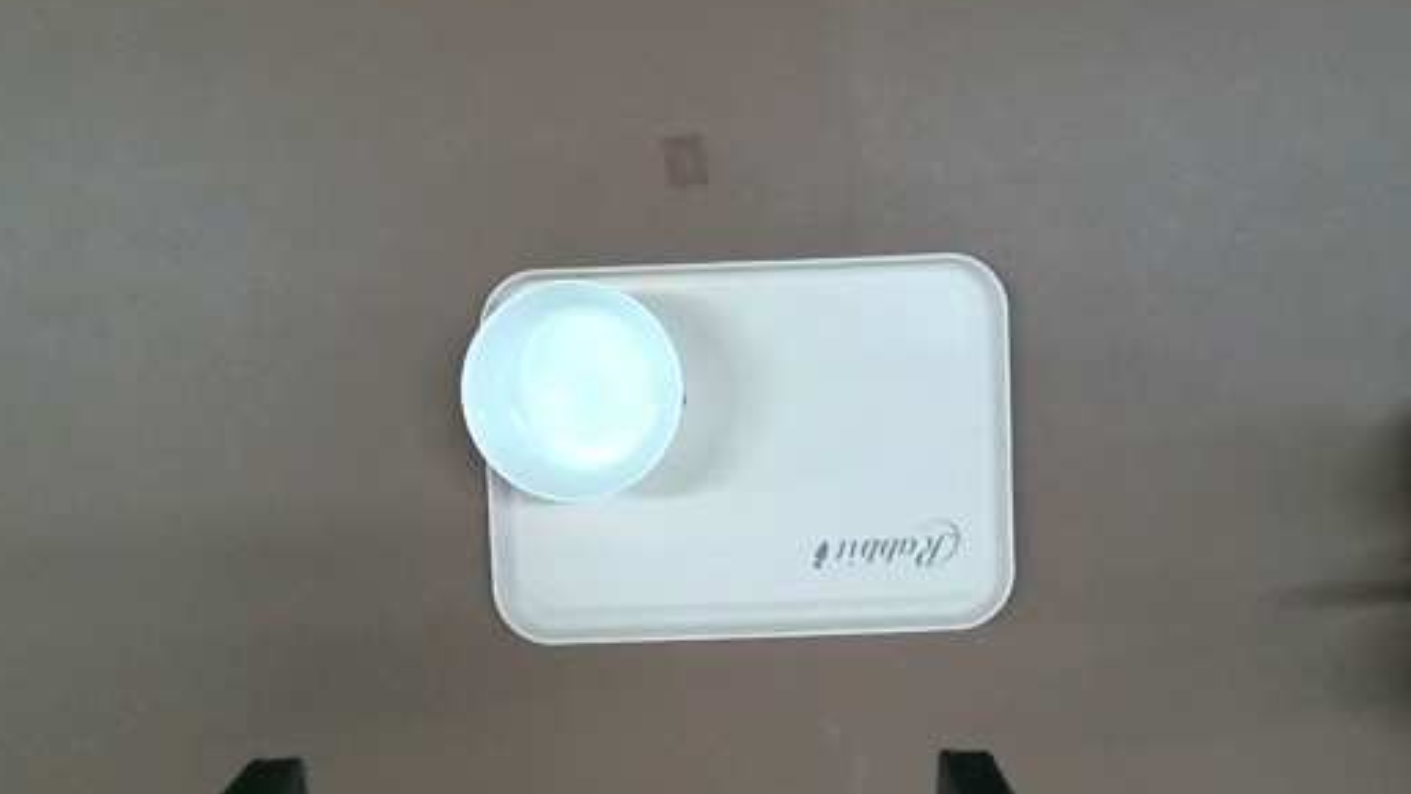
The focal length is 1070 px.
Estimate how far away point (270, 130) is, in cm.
62.2
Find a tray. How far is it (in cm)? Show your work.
Position in the image: (830, 490)
Edge pixels: (741, 265), (756, 635)
Apparent size = √((756 − 741)² + (635 − 265)²) = 370 px
Physical size ≈ 21.9 cm
Distance from the camera = focal length × physical size / apparent size = 1070 × 21.9 / 370 = 63.3 cm
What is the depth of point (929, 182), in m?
0.62
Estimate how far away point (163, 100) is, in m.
0.62
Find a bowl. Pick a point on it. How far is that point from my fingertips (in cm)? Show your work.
Where the fingertips would meet: pixel (628, 774), depth ≈ 16.4 cm
Bowl: pixel (572, 388), depth ≈ 60.9 cm
Ahead = object depth − fingertip depth = 60.9 − 16.4 = 44.5 cm
Right of the fingertips ≈ -6.0 cm
Down from the fingertips ≈ -5.3 cm
Total distance = √(ahead² + right² + down²) = √(44.5² + (-6.0)² + (-5.3)²) = 45.2 cm
